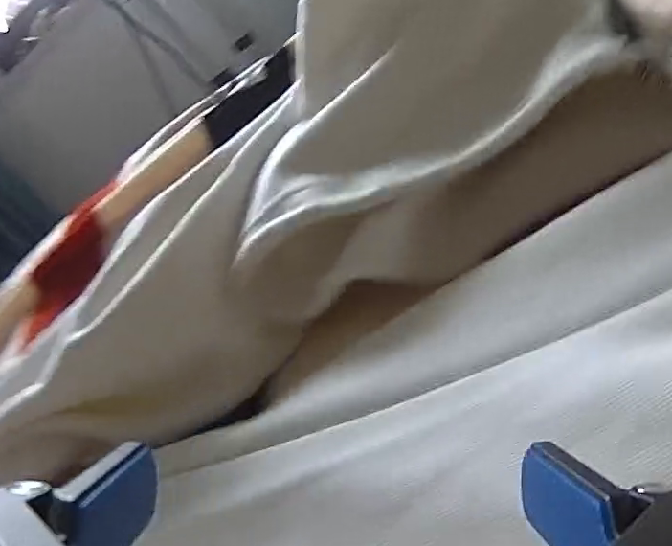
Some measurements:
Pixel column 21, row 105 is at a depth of 190.4 centimeters.
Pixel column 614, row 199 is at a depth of 22.9 centimeters.
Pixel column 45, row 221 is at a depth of 202.4 centimeters.
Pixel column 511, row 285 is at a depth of 24.8 centimeters.
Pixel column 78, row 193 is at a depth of 203.2 centimeters.
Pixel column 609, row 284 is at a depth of 22.0 centimeters.
